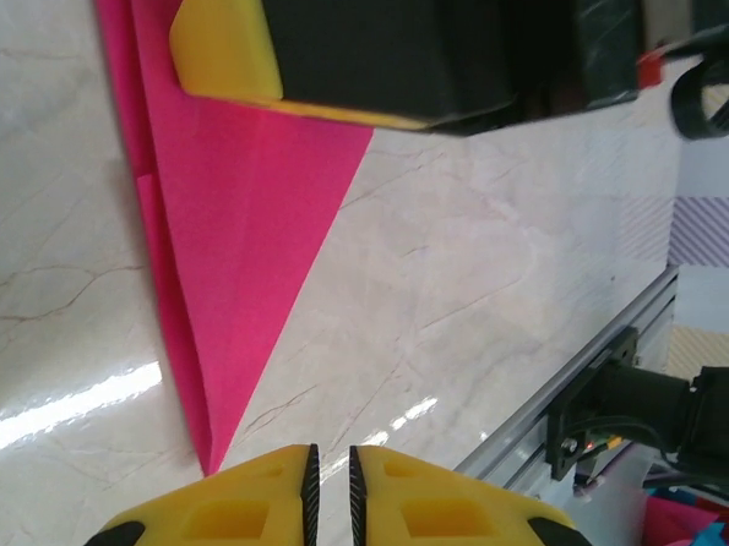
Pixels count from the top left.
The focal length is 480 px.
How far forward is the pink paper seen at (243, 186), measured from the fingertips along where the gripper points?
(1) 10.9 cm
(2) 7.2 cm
(2) 7.2 cm
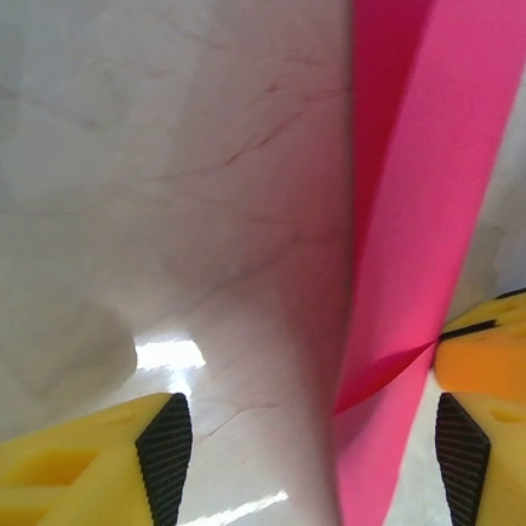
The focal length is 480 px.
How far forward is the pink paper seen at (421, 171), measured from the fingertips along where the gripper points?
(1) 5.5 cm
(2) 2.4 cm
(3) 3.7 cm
(1) 5.5 cm
